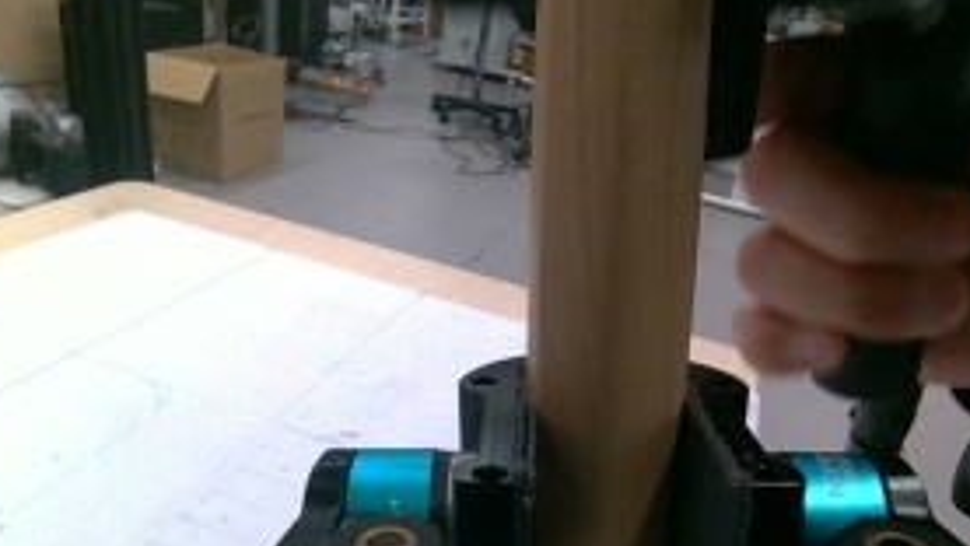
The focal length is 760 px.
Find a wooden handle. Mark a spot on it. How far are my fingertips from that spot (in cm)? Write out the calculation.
Where the fingertips would meet: at (586, 438), depth ≈ 11.4 cm
Wooden handle: at (621, 15), depth ≈ 7.7 cm
Forward = object depth − fingertip depth = 7.7 − 11.4 = -3.7 cm
Right of the fingertips ≈ 0.0 cm
Down from the fingertips ≈ -4.5 cm
Distance = √(forward² + right² + down²) = √((-3.7)² + 0.0² + (-4.5)²) = 5.8 cm
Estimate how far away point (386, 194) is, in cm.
268.9
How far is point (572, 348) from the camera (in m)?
0.089
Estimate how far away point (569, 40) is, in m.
0.079
